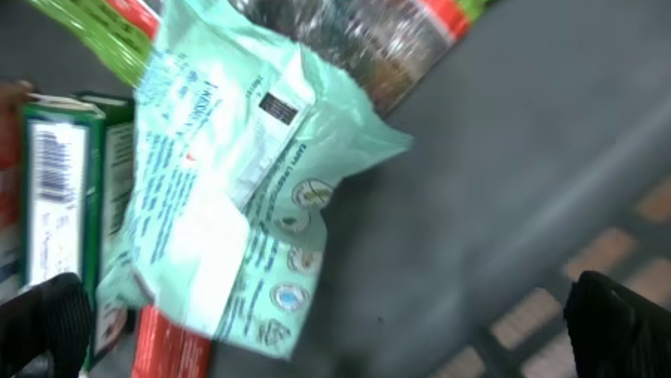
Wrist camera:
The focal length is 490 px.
Query: Looking at the image, does the green-and-white cardboard box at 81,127 sit to the right of the end effector?
Result: No
Query: Determine the left-right offset of the green packet at 259,125 from the fingertips.
Result: 0.7 inches left
Query: What is the projected distance from the fingertips to the green packet at 259,125 along the approach direction?
Result: 1.9 inches
Query: Can you tell how far the green-and-white cardboard box is from the camera?
Result: 6.1 inches
